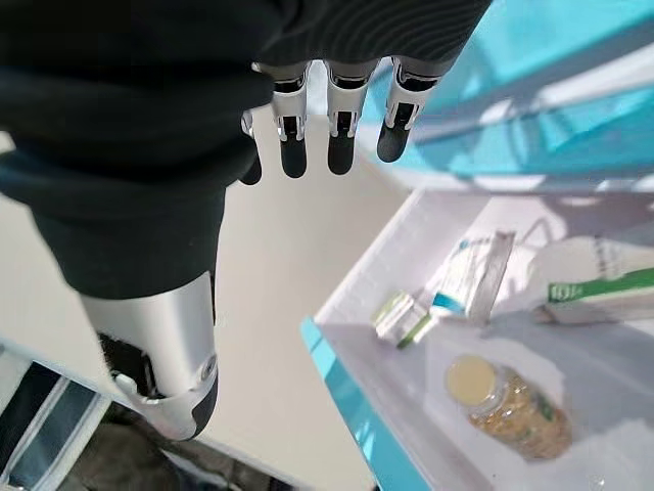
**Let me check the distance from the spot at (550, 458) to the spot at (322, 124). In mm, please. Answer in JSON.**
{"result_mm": 631}

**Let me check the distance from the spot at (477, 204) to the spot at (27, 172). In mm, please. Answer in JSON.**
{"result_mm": 491}

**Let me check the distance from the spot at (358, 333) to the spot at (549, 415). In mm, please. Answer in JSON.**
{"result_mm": 238}

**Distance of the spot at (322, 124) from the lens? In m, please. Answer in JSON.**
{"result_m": 0.67}

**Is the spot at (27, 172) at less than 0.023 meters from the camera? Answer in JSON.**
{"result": false}

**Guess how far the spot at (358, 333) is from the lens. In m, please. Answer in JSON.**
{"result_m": 0.44}

